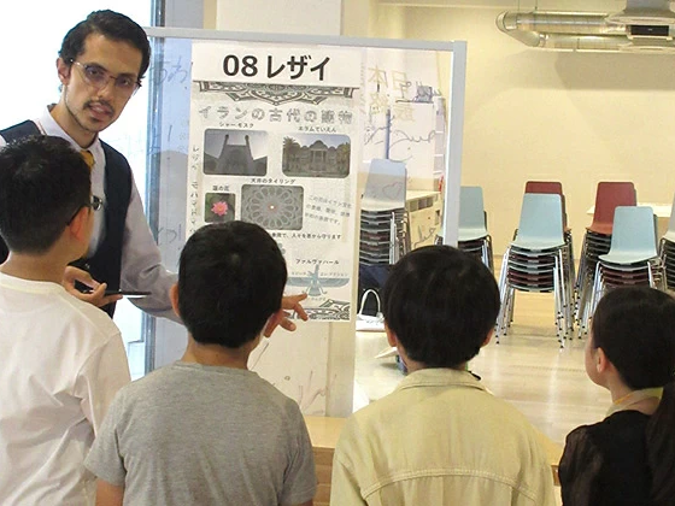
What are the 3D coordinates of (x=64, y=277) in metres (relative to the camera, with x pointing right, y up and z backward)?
(-0.54, -0.05, -2.03)

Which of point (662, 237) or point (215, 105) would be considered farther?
point (662, 237)

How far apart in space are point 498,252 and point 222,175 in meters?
9.64

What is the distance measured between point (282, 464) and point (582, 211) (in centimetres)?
1105

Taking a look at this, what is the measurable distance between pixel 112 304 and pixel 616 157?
1054 cm

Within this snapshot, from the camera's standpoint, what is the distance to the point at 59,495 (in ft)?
5.65

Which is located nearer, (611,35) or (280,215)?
(280,215)

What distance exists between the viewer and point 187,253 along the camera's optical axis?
65.4 inches

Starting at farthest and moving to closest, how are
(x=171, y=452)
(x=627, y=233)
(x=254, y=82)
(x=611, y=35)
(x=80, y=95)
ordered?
1. (x=611, y=35)
2. (x=627, y=233)
3. (x=254, y=82)
4. (x=80, y=95)
5. (x=171, y=452)

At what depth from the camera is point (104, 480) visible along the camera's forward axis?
5.33 ft

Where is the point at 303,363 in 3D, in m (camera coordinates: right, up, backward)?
(-0.10, -0.33, -3.14)

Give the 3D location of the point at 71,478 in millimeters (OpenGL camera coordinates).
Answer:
(-446, -379, -1730)

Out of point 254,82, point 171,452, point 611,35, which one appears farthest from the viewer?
point 611,35

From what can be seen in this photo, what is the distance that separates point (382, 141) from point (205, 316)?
55.4 inches

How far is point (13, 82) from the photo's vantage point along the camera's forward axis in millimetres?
3654

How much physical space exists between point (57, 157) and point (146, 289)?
78 centimetres

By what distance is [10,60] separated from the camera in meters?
3.64

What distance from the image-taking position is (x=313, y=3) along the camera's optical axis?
332 centimetres

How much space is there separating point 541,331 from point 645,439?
611cm

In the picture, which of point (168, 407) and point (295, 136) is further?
point (295, 136)

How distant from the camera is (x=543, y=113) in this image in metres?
12.2

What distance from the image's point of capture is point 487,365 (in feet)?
21.7

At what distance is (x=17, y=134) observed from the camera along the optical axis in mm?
2288
